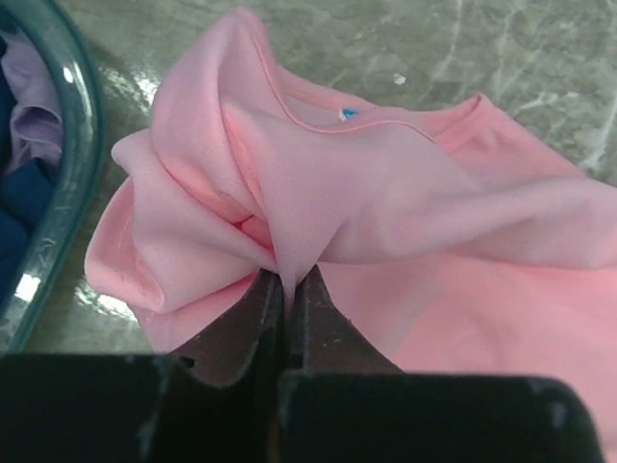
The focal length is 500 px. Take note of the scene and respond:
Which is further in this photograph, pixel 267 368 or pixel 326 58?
pixel 326 58

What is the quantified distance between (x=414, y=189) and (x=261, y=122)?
0.261 feet

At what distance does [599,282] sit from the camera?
0.264 metres

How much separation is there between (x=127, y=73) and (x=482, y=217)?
205mm

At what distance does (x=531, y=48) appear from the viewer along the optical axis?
31.3 centimetres

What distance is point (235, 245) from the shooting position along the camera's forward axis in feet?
0.485

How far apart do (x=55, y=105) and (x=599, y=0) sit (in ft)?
1.084

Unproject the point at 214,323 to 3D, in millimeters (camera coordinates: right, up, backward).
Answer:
(-18, -17, -96)

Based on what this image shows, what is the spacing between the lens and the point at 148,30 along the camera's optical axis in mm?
278

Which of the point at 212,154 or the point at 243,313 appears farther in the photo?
the point at 212,154

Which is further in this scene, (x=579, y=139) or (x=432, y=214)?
(x=579, y=139)

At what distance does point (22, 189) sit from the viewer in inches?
8.45

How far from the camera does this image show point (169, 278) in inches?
6.15

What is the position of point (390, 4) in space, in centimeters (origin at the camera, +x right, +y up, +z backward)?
(5.0, 13.7, -29.7)

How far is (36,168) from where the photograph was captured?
21.6cm

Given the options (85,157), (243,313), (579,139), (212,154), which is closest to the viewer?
(243,313)

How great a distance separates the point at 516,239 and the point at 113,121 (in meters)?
0.224

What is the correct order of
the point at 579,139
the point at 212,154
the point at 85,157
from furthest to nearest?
the point at 579,139, the point at 85,157, the point at 212,154

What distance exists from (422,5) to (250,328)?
0.888ft

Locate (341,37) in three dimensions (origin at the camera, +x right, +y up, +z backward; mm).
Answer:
(20, 116, -295)

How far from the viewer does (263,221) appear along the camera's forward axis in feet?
0.490

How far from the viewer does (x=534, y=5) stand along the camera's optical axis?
31.1cm

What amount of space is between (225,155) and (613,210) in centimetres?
20.5
